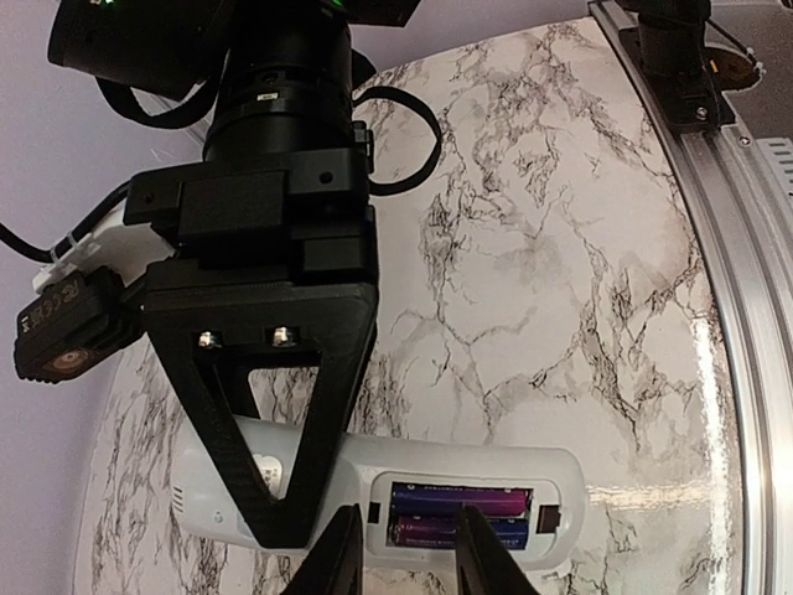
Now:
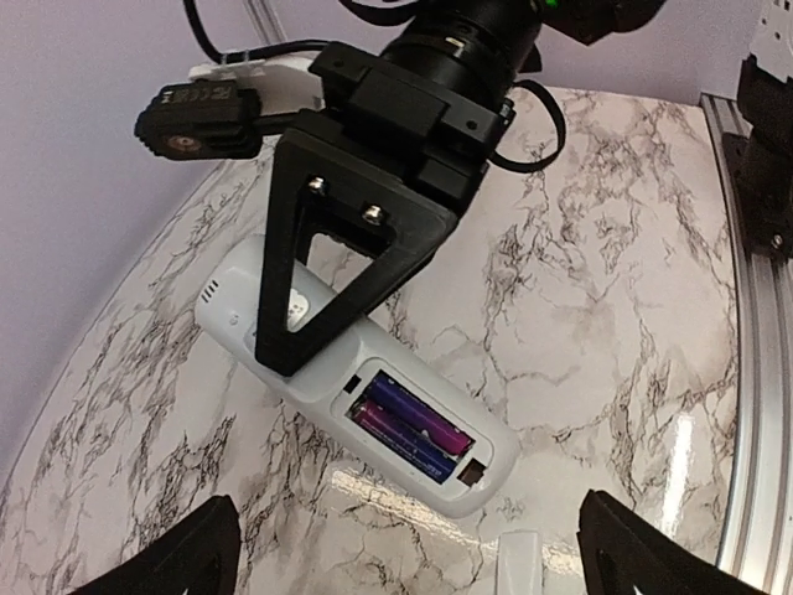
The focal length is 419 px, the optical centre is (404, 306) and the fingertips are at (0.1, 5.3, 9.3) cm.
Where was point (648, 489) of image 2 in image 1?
[643, 403]
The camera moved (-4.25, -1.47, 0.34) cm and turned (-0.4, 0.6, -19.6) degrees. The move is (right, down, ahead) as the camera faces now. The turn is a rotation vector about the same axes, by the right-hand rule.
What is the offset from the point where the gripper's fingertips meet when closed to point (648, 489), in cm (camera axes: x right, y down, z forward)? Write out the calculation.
In image 1: (643, 403)
Lens distortion: too large to triangulate
Depth: about 22.2 cm
Right of the camera: about 15.9 cm
Down from the camera: about 11.8 cm
From the fingertips = (right, down, depth) - fingertips = (15.9, 11.8, 22.2) - (0.1, 5.3, 9.3) = (15.8, 6.5, 12.9) cm
Between the fingers? no
